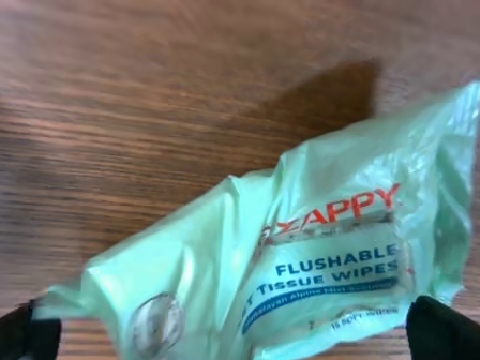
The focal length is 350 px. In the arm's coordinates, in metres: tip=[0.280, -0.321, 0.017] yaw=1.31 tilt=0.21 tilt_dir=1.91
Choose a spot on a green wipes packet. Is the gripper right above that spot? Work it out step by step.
Green wipes packet: pixel (285, 268)
Going straight down, the gripper lands at: (234, 316)
Gap right in the picture ≈ 0.014 m
Gap up in the picture ≈ 0.015 m
Picture right, in the arm's axes = (cos(yaw), sin(yaw)) = (cos(1.31), sin(1.31)) = (0.258, 0.966)
Picture up, in the arm's axes = (-sin(yaw), cos(yaw)) = (-0.966, 0.258)
Move = gap right × picture right + gap up × picture up = 0.014 × (0.258, 0.966) + 0.015 × (-0.966, 0.258) = (-0.011, 0.017) m
New position = tip + move = (0.280, -0.321) + (-0.011, 0.017) = (0.269, -0.304) m
Distance to move = √((-0.011)² + 0.017²) = 0.02025 m
Lined up (within 0.02 m)? 0.02025 ≥ 0.02, so no
